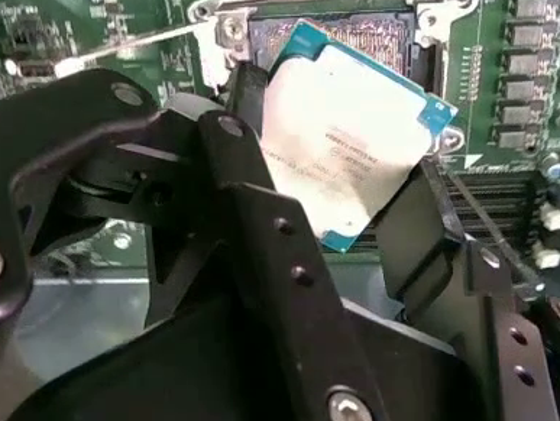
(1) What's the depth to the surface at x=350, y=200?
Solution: Approx. 15.9 centimetres
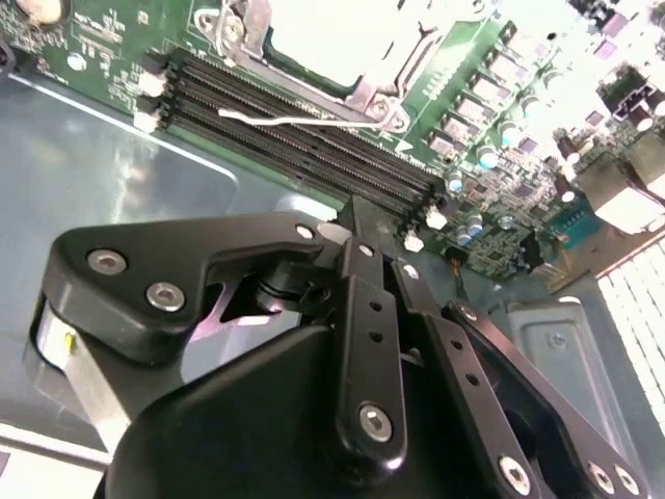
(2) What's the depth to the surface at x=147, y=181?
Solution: Approx. 19.3 centimetres
